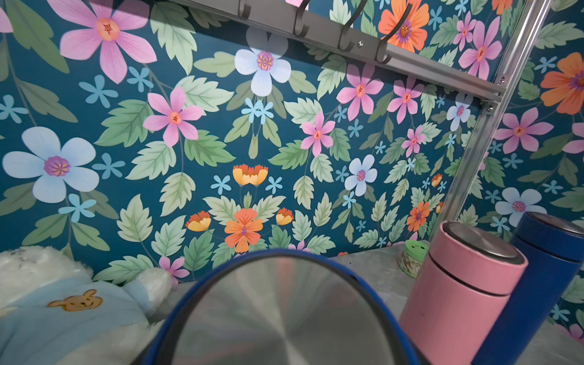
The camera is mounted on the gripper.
- d(the white plush toy @ (39, 306), the pink thermos @ (463, 296)): 371 millimeters.
- d(the small green jar @ (411, 256), the spot at (384, 125)): 277 millimeters.
- d(the spot at (177, 190), the spot at (522, 39)): 784 millimeters.
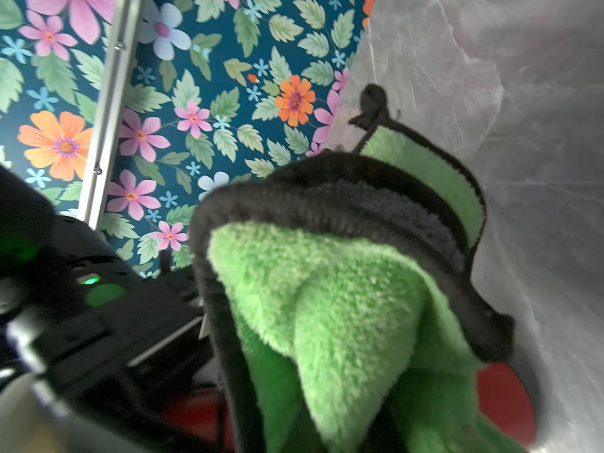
- d(the spot at (497, 169), the green cloth @ (339, 314)): 243 millimeters.
- d(the spot at (42, 80), the spot at (518, 432)): 751 millimeters.
- d(the spot at (369, 427), the spot at (183, 113)): 622 millimeters.
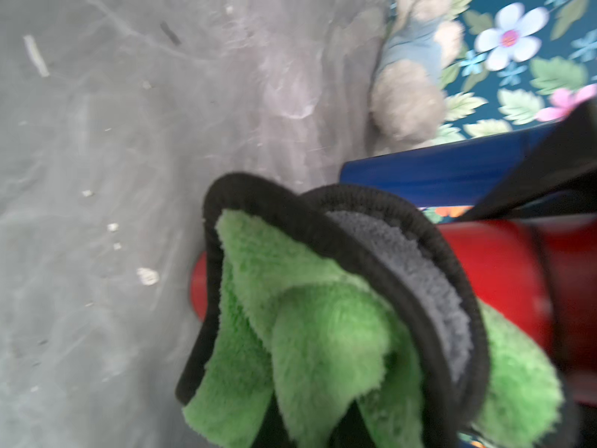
- d(the spot at (150, 421), the red thermos @ (497, 271)): 213 millimeters.
- d(the spot at (234, 162), the spot at (458, 126)): 457 millimeters.
- d(the spot at (87, 286), the spot at (46, 228)): 35 millimeters.
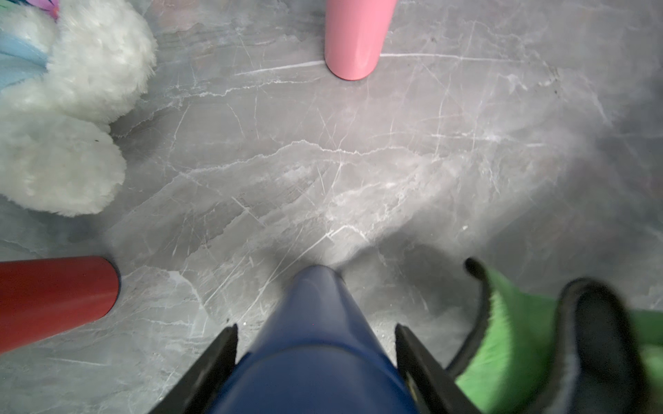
- d(the spot at (202, 392), the spot at (132, 143)): 293 millimeters.
- d(the spot at (237, 89), the spot at (172, 109)): 77 millimeters.
- d(the spot at (58, 231), the spot at (380, 102)): 385 millimeters.
